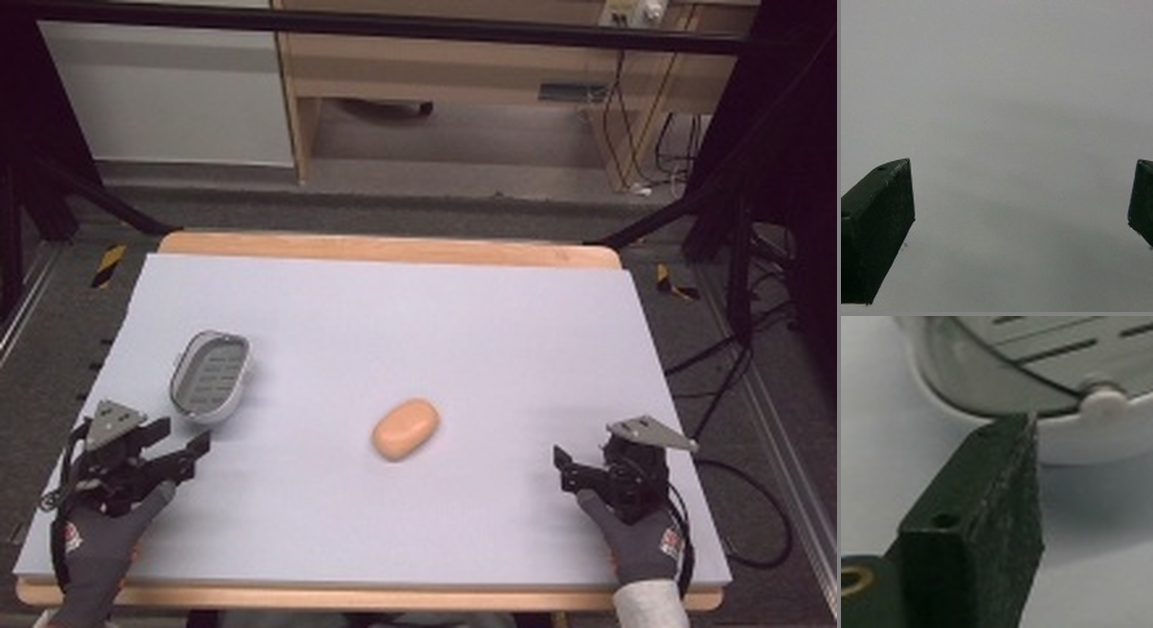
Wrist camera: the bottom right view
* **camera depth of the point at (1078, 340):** 16 centimeters
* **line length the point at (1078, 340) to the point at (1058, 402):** 3 centimeters
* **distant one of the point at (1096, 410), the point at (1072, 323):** the point at (1072, 323)
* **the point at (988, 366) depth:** 14 centimeters
